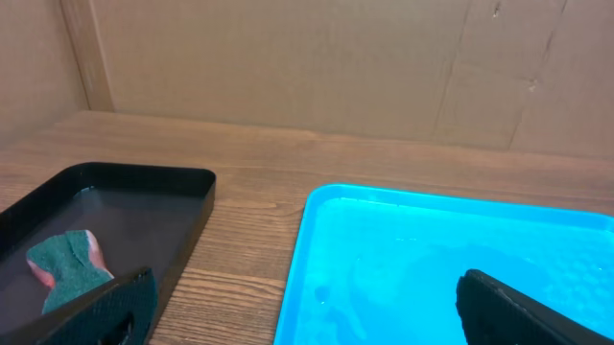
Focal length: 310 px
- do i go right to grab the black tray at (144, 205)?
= no
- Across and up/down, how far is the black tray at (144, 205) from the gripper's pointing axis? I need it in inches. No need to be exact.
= left by 8 and down by 5
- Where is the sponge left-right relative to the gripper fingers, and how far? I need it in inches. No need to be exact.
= left by 8
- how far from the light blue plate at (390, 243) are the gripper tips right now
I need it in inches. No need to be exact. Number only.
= 11
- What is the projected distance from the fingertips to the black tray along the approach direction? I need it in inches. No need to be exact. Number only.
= 10
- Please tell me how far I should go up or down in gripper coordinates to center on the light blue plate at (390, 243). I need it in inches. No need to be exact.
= down by 6
